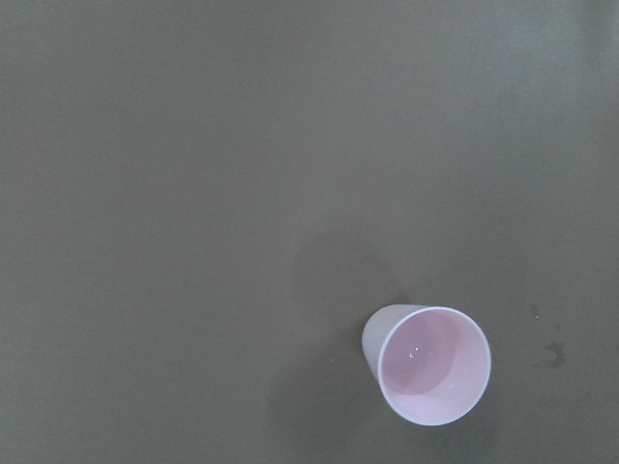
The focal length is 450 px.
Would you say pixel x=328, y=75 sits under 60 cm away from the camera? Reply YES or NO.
YES
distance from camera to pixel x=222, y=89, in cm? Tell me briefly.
The camera is separated from pixel x=222, y=89 by 35 cm.
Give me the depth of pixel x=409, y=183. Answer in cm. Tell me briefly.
The distance between the lens and pixel x=409, y=183 is 37 cm.
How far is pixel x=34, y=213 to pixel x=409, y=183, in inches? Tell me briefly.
The real-world distance between pixel x=34, y=213 and pixel x=409, y=183 is approximately 11 in.
